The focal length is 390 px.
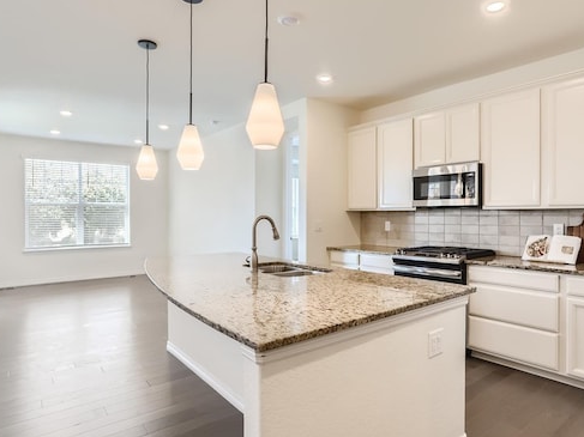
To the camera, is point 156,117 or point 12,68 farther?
point 156,117

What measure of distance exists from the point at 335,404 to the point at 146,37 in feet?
9.32

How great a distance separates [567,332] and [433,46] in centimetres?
234

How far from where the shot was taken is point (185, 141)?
2844 millimetres

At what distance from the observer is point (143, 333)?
4121 millimetres

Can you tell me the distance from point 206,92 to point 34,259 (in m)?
4.86

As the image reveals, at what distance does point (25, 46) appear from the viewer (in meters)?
3.13

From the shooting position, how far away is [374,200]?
4393 mm

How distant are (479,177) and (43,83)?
14.2 ft

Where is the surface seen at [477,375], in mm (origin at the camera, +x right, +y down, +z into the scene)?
(1427, 1203, 2933)

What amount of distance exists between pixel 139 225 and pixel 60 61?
488 centimetres

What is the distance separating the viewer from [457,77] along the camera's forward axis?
366 cm

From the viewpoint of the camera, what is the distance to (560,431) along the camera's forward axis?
2.15 m

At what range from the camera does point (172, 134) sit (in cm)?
663

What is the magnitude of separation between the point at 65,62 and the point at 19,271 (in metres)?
4.81

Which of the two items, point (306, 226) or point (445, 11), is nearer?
point (445, 11)

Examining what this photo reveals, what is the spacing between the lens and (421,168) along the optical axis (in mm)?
3889

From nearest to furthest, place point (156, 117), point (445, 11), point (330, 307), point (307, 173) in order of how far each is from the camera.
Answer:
point (330, 307), point (445, 11), point (307, 173), point (156, 117)

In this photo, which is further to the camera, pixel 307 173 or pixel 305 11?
pixel 307 173

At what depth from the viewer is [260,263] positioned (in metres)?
2.95

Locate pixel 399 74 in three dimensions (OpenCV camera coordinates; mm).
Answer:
(1029, -1369, 3639)

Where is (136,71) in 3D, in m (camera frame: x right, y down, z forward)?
(-1.45, -1.38, 3.68)

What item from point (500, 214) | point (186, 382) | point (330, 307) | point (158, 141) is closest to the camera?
point (330, 307)
